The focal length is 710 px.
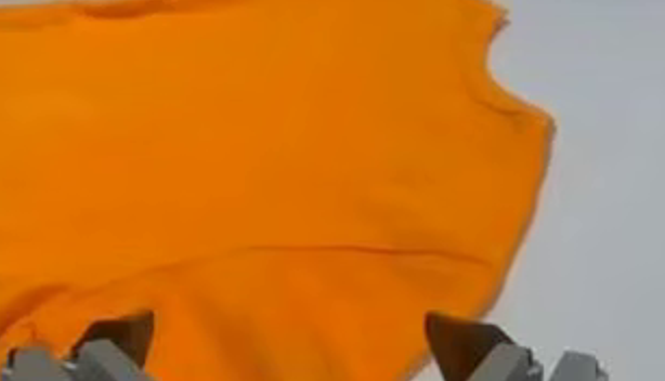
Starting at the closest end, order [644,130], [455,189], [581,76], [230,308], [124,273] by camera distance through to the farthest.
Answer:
[230,308] → [124,273] → [455,189] → [644,130] → [581,76]

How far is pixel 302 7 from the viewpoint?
21.22 inches

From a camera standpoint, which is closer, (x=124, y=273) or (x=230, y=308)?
(x=230, y=308)

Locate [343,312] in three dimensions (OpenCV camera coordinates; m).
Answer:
(0.003, 0.045, 0.268)

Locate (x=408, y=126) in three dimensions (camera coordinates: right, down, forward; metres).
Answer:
(0.038, -0.034, 0.376)

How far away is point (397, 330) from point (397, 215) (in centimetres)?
6.9

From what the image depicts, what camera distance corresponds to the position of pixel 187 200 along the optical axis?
34.3 cm

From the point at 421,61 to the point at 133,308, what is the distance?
24.2 cm

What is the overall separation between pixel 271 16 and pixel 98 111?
0.16m

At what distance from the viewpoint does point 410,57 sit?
44.4 cm

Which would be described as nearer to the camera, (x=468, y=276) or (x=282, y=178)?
(x=468, y=276)

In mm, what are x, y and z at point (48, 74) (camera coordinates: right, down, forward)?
(-206, -84, 493)

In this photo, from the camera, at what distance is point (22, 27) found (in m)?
0.58

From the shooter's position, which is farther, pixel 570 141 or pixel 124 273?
pixel 570 141

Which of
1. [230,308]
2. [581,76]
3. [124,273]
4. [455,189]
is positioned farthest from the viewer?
[581,76]

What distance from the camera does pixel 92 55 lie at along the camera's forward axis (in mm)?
515

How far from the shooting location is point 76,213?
0.34 metres

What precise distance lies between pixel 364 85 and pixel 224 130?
8.9cm

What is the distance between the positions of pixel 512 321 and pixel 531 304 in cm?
1.2

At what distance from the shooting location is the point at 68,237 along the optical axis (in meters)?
0.33

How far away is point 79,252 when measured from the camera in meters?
0.31

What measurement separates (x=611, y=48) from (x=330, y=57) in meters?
0.17

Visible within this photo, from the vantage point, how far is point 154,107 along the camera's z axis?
16.98 inches
